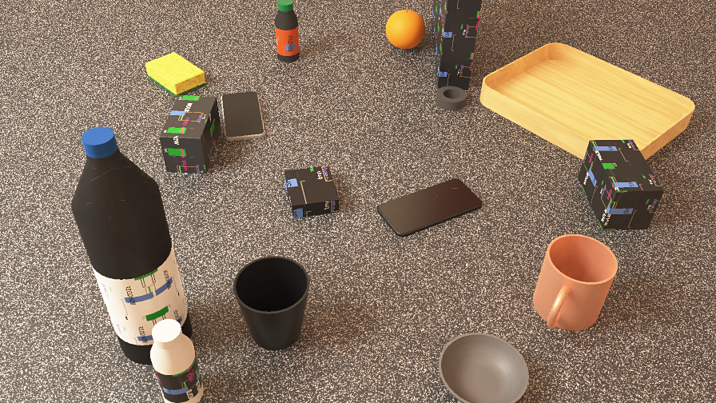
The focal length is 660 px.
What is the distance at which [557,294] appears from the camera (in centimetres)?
82.7

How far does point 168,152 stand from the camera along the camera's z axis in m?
1.053

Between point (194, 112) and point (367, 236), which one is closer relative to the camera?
point (367, 236)

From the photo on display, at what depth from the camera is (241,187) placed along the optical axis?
105.6 cm

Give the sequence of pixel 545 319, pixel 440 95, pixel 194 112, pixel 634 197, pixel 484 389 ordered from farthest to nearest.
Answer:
pixel 440 95
pixel 194 112
pixel 634 197
pixel 545 319
pixel 484 389

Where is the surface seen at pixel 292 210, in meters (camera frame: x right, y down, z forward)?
(-0.100, 0.014, 1.000)

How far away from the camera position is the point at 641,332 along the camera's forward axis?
2.808 ft

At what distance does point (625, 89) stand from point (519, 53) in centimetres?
23.4

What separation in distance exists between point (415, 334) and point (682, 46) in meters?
1.009

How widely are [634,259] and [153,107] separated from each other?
0.863 m

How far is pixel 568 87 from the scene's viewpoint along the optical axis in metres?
1.299

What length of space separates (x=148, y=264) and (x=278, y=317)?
0.160 metres

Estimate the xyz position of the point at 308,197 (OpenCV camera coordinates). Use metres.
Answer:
(-0.076, -0.005, 0.999)

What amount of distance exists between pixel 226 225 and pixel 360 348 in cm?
29.7

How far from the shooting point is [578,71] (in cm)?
134.6

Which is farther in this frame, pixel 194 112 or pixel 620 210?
pixel 194 112

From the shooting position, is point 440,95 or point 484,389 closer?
point 484,389

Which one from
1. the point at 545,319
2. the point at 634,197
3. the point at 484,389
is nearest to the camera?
the point at 484,389

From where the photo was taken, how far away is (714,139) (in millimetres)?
1182

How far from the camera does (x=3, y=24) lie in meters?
1.453

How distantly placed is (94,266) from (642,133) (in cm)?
94.7

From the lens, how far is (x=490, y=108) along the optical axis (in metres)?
1.238

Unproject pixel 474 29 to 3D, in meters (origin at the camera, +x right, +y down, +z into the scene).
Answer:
(0.213, -0.315, 1.205)
